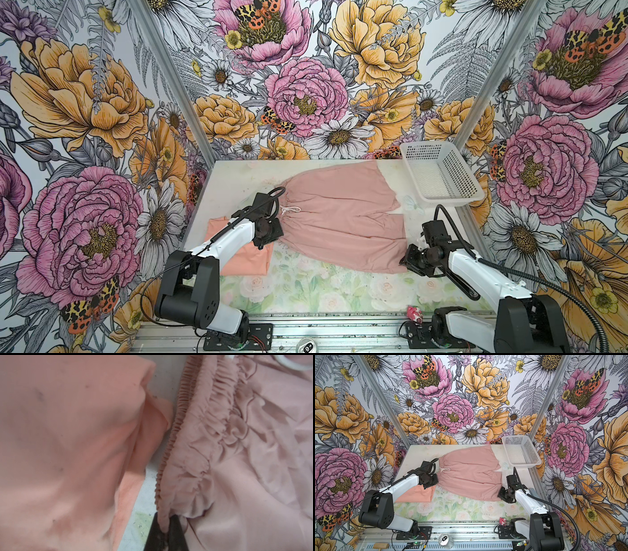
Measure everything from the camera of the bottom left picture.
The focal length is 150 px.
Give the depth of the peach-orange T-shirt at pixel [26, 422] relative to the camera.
8.4 cm
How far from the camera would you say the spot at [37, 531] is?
11.8 cm
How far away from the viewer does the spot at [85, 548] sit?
11.6 cm
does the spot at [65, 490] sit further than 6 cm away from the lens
yes
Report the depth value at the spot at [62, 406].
7.8 cm
